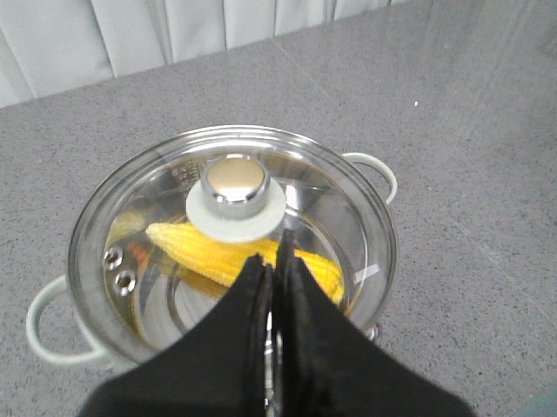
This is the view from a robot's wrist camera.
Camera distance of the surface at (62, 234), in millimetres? 486 millimetres.
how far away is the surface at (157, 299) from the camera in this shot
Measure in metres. 0.351 metres.
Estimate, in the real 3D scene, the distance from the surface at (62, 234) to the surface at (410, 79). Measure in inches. 22.7 inches.
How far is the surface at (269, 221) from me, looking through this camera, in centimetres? 29.1 centimetres.
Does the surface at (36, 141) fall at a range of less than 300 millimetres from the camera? Nope.
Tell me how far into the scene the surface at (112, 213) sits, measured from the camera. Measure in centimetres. 34.8 centimetres.
